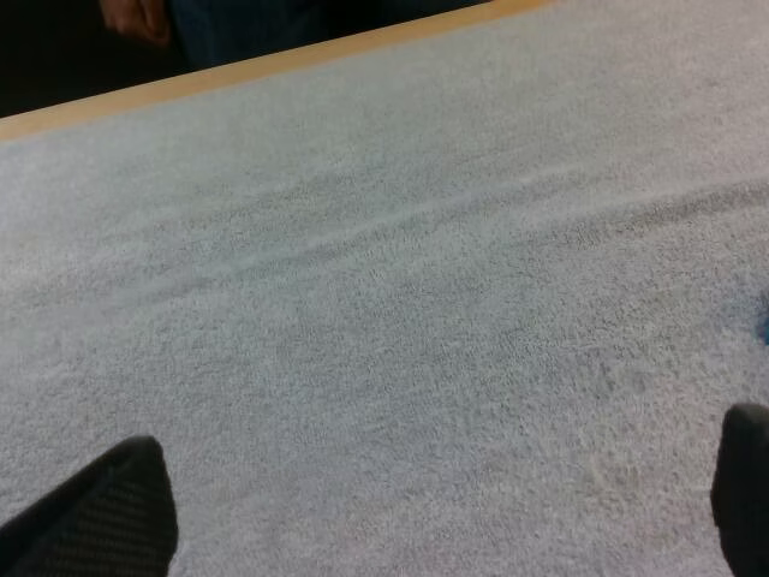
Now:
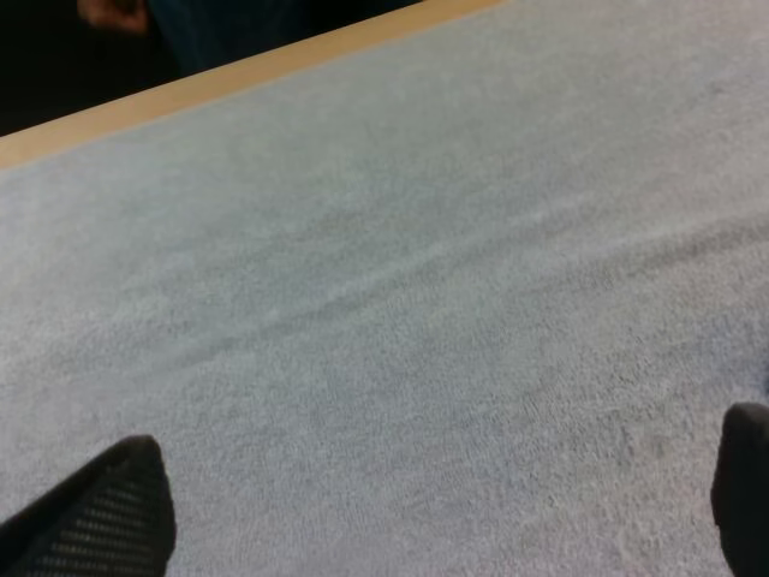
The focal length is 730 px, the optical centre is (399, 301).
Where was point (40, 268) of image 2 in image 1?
[28, 218]
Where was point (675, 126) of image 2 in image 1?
[669, 111]
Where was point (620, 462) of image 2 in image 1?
[598, 395]
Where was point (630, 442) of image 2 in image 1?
[609, 378]
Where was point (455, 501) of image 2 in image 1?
[420, 428]
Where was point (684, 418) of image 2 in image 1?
[668, 358]
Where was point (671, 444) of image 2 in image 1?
[653, 380]
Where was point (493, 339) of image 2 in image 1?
[473, 284]
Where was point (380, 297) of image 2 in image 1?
[361, 247]
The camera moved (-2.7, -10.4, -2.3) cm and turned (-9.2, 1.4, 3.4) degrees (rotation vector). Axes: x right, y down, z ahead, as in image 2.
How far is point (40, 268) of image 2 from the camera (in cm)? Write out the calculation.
Match in image 1: (28, 218)
Lens distortion: small
With the camera's turn undone = (28, 218) rotated by (9.2, -1.4, -3.4) degrees = (-14, 118)
Disparity in y = 118 − 268 = -150 px
Pixels from centre = 118 − 301 = -183 px
Depth = (focal length × move down − pixels from centre × move ahead) ÷ disparity = (730 × (-10.4) − (-183) × (-2.3)) ÷ (-150) = (-7592 − 420.9) ÷ (-150) = -8012.9 ÷ (-150) = 53.4 cm
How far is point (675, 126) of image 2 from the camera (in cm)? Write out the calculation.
Match in image 1: (669, 111)
Lens distortion: small
With the camera's turn undone = (669, 111) rotated by (9.2, -1.4, -3.4) degrees = (648, -35)
Disparity in y = -35 − 126 = -161 px
Pixels from centre = -35 − 301 = -336 px
Depth = (focal length × move down − pixels from centre × move ahead) ÷ disparity = (730 × (-10.4) − (-336) × (-2.3)) ÷ (-161) = (-7592 − 772.8) ÷ (-161) = -8364.8 ÷ (-161) = 52.0 cm
